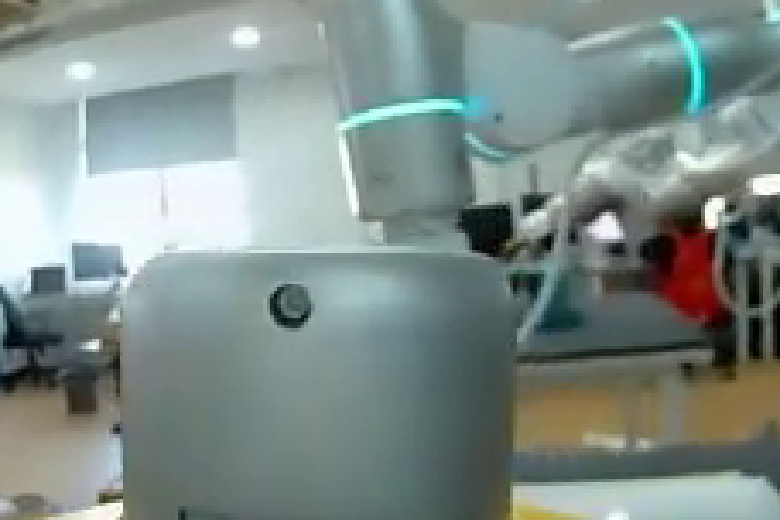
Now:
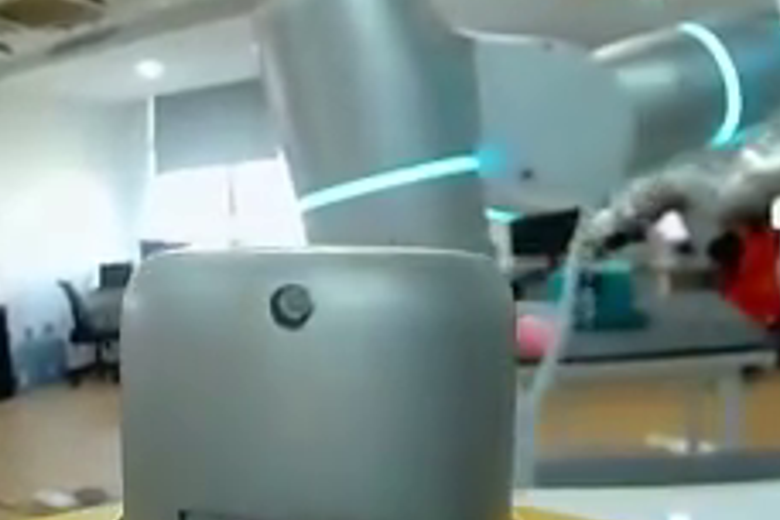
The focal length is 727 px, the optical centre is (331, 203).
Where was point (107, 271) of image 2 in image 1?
[39, 275]
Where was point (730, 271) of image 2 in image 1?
[663, 272]
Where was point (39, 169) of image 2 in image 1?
out of view
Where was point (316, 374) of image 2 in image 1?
moved
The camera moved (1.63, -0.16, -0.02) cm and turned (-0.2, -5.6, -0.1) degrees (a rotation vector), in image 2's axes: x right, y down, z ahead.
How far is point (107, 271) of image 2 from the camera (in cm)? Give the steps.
Same point in image 1: (39, 275)
Lens distortion: too large to triangulate
Depth ≈ 576.2 cm
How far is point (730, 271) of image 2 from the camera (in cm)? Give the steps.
Same point in image 1: (663, 272)
Lens distortion: too large to triangulate
Depth ≈ 389.2 cm
